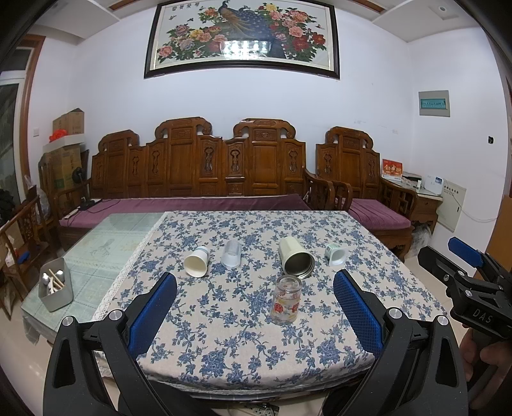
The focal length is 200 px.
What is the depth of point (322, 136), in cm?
159.9
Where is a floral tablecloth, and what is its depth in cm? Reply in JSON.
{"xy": [243, 345], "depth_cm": 33.9}
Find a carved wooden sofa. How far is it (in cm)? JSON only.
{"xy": [198, 166], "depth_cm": 156.6}
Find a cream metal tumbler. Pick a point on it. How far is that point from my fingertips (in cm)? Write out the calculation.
Where the fingertips would meet: pixel (255, 268), depth: about 13.1 cm
Cream metal tumbler: pixel (296, 260), depth: about 55.3 cm
Forward = object depth - fingertip depth = 55.3 - 13.1 = 42.2 cm
Right of the fingertips: about 11.7 cm
Down from the fingertips: about 8.8 cm
Straight-line distance = sqrt(forward^2 + right^2 + down^2) = sqrt(42.2^2 + 11.7^2 + 8.8^2) = 44.7 cm
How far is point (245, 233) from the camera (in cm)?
79.4
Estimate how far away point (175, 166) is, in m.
1.55
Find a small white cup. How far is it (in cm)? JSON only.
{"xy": [336, 254], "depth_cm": 58.8}
